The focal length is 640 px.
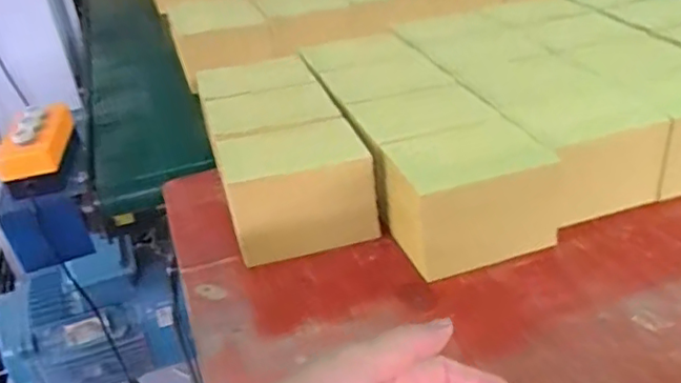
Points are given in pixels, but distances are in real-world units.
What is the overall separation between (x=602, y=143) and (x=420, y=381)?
0.442 meters

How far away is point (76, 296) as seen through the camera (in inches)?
52.83

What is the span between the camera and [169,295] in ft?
4.472

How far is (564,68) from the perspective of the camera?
0.849 metres

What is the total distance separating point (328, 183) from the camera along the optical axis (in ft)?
2.259

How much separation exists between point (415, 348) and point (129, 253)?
3.502ft

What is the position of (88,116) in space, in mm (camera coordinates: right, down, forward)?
(-403, -120, 1019)

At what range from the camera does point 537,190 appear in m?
0.669

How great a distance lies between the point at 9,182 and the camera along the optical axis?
82.8cm

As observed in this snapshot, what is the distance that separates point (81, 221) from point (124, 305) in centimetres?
54.2

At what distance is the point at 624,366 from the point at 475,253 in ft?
0.591

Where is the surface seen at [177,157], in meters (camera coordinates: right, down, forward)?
(-0.238, -0.050, 0.927)

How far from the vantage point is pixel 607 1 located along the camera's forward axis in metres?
1.038

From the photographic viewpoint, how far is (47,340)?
135.5 centimetres

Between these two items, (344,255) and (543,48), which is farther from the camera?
(543,48)

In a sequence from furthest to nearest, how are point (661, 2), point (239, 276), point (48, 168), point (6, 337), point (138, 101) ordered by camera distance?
point (6, 337) > point (138, 101) > point (661, 2) > point (48, 168) > point (239, 276)

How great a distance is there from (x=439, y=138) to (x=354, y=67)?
0.258 metres

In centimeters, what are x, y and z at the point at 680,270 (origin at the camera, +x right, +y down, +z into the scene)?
(35.2, 8.2, 66.0)

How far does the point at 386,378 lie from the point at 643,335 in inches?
15.08

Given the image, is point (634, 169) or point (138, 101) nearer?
point (634, 169)

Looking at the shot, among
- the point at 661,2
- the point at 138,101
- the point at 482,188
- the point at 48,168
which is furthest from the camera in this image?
the point at 138,101

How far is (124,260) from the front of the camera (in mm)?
1300

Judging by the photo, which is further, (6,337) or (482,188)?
(6,337)
